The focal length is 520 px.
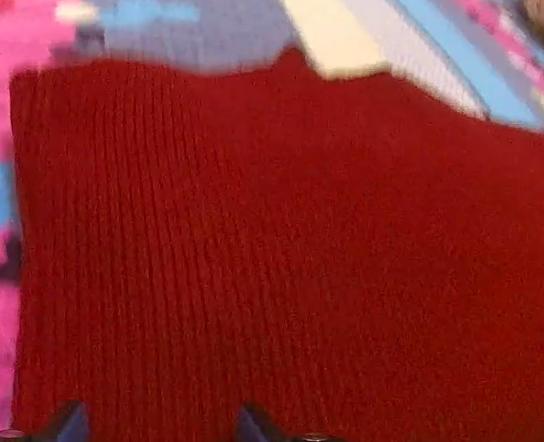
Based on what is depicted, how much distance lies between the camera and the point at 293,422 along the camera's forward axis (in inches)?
7.11

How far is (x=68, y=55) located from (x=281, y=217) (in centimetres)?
23.0

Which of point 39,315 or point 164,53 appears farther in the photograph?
point 164,53

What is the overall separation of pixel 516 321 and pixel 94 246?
0.22 meters

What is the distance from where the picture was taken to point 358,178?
0.933 feet

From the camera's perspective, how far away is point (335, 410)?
7.47 inches

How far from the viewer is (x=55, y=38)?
373 mm

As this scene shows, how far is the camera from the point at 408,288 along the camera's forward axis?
0.797 feet

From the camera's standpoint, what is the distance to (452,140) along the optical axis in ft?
1.21

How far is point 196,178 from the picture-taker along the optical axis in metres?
0.24

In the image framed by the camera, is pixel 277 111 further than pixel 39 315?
Yes

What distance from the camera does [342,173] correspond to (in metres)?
0.28

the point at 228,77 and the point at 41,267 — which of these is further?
the point at 228,77

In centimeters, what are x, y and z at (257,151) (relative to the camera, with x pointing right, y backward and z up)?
(-0.7, -27.2, 3.7)

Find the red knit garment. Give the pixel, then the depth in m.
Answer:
[283, 254], 0.229 m

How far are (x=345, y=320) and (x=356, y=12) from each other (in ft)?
1.61

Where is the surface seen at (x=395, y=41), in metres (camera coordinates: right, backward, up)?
(0.151, -0.573, 0.210)

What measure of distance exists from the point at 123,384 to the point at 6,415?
0.06 metres
